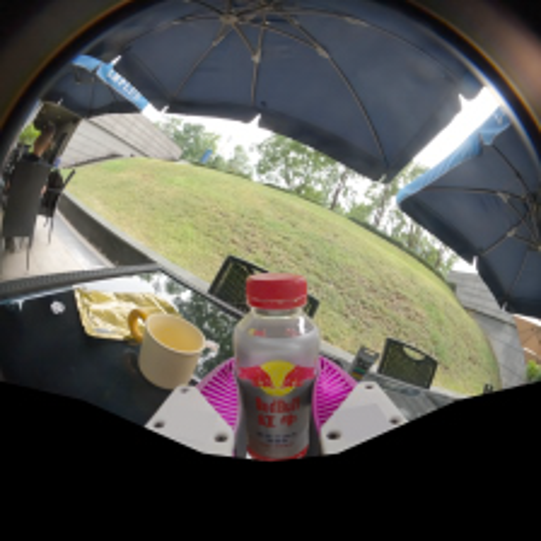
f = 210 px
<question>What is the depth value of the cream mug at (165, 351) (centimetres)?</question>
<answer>22.3</answer>
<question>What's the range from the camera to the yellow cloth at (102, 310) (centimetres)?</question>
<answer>29.8</answer>
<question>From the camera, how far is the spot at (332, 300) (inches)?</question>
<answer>127.0</answer>
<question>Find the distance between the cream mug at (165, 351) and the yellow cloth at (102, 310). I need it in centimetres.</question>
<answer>20.5</answer>
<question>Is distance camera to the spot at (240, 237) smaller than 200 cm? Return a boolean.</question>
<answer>false</answer>
